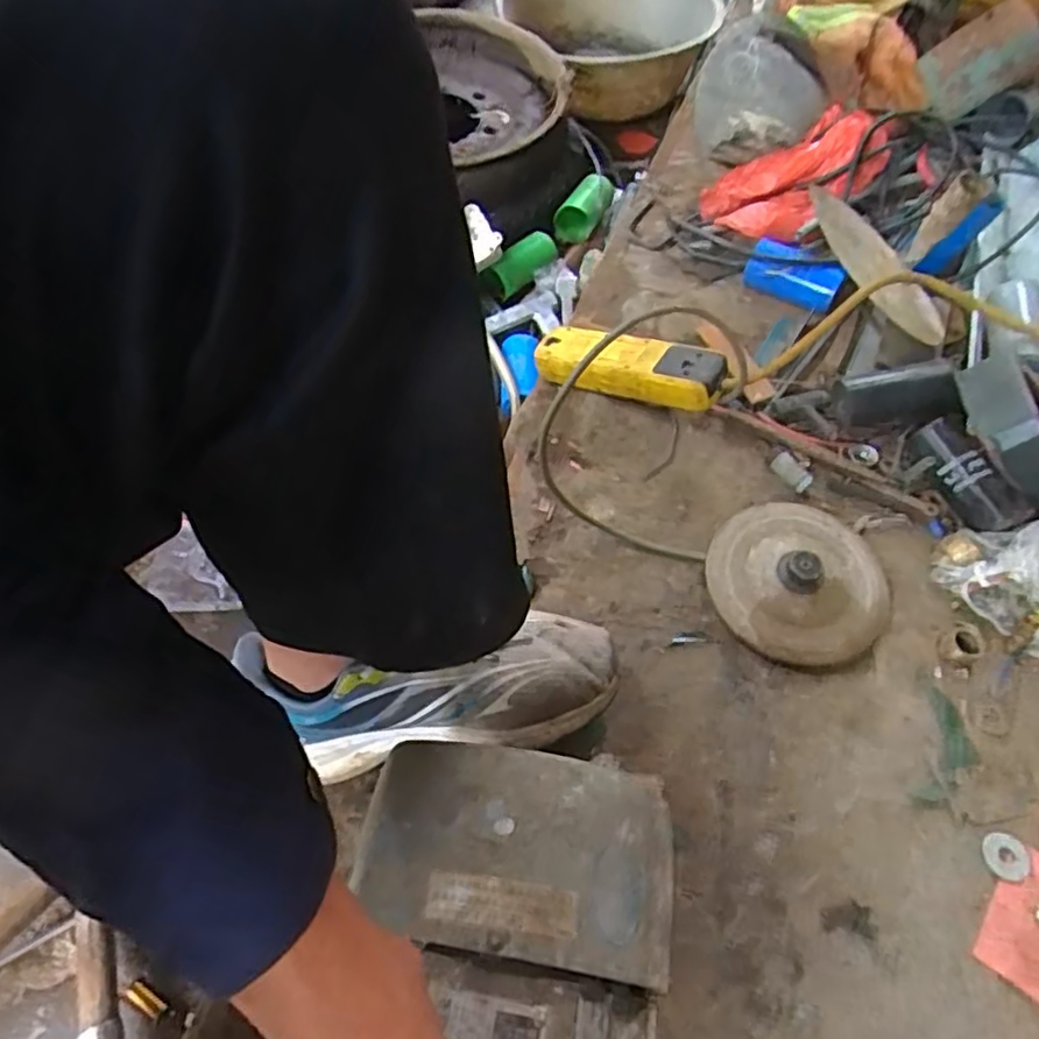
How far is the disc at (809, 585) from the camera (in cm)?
60.3
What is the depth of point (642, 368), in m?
0.70
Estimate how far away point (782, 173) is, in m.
0.82
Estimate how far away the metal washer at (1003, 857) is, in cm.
50.6
